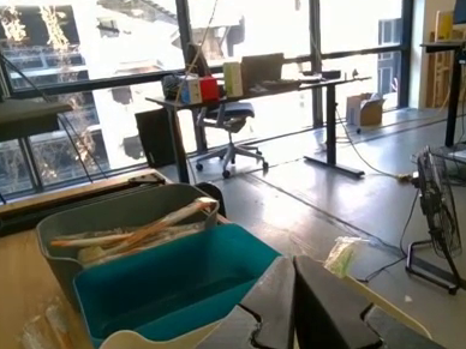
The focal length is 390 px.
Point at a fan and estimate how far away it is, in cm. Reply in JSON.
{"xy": [430, 182], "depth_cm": 179.0}
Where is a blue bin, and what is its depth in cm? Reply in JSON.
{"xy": [159, 293], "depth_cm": 43.5}
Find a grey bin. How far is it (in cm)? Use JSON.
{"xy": [135, 209], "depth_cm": 54.3}
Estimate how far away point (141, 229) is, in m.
0.494
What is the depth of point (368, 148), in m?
3.839
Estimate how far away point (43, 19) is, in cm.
304.5
